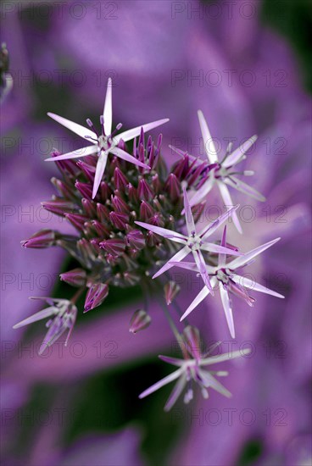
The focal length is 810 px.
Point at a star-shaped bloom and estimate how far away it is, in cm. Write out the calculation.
Position in the image: (222, 170)
Opposite edges: (199, 110), (242, 231)
Span in the image = sqrt((242 - 199)**2 + (231 - 110)**2) = 128 px
Actual span ~ 2.6 cm
Depth = focal length * actual span / span in the image = 810 * 2.6 / 128 = 16.5 cm
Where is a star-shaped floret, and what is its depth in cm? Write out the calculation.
Position in the image: (103, 139)
Opposite edges: (47, 158), (168, 120)
Span in the image = sqrt((168 - 47)**2 + (158 - 120)**2) = 127 px
Actual span ~ 2.4 cm
Depth = focal length * actual span / span in the image = 810 * 2.4 / 127 = 15.3 cm
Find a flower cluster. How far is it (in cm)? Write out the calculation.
Position in the image: (145, 231)
Opposite edges: (109, 79), (224, 394)
Span in the image = sqrt((224 - 109)**2 + (394 - 79)**2) = 335 px
Actual span ~ 6.6 cm
Depth = focal length * actual span / span in the image = 810 * 6.6 / 335 = 16.0 cm
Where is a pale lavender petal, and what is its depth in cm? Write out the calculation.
Position in the image: (108, 108)
Opposite edges: (107, 135), (109, 78)
Span in the image = sqrt((109 - 107)**2 + (135 - 78)**2) = 57 px
Actual span ~ 1.1 cm
Depth = focal length * actual span / span in the image = 810 * 1.1 / 57 = 15.6 cm
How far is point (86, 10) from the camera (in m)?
0.208
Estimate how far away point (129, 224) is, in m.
0.159
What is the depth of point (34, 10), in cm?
21.3
